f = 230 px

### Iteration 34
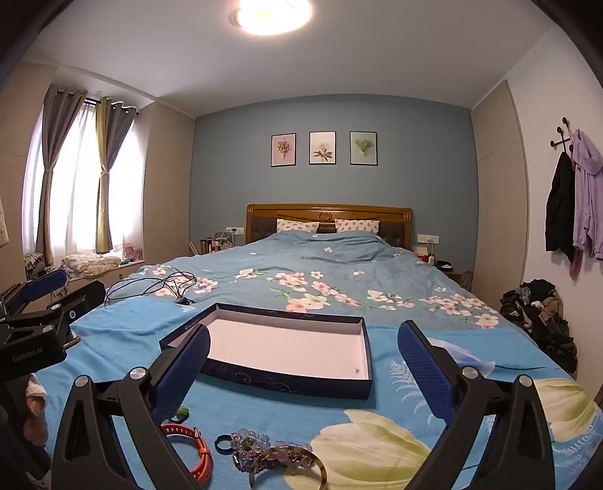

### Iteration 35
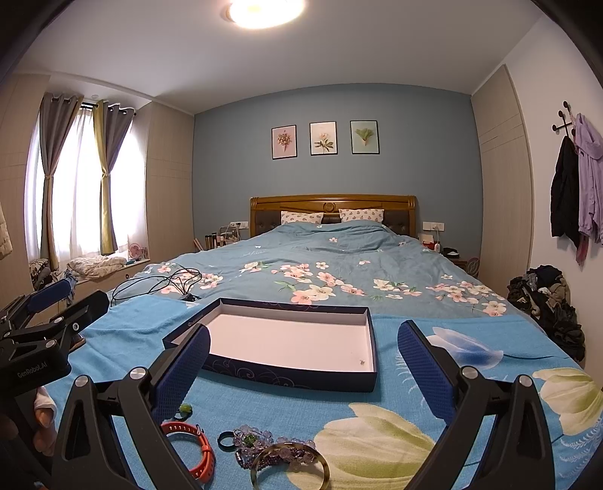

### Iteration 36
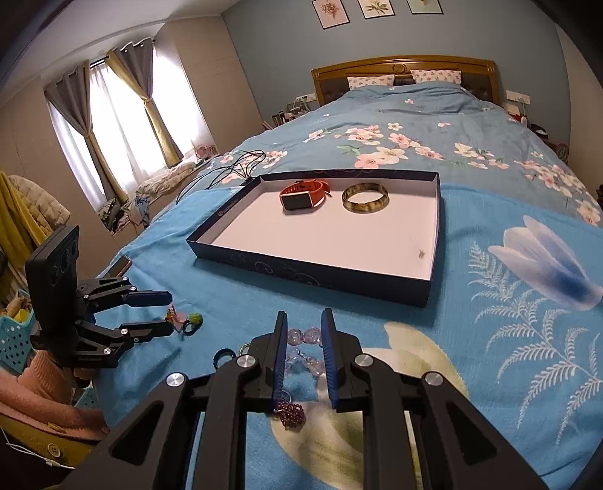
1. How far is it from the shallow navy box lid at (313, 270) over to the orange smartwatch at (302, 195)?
0.5 feet.
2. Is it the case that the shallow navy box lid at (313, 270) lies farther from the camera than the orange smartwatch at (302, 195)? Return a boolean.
False
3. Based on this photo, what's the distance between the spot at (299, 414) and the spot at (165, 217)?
1.7 feet.
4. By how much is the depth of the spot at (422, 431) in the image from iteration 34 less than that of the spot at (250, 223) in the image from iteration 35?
7.9 feet.
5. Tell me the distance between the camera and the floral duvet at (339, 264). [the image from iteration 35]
3.6 feet.
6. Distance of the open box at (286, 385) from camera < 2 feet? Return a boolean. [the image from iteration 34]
True
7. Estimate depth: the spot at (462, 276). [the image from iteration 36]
0.5 feet.
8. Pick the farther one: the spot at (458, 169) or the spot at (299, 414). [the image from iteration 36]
The spot at (458, 169).
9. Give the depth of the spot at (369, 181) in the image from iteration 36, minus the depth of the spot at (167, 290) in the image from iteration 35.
-1.7 feet.
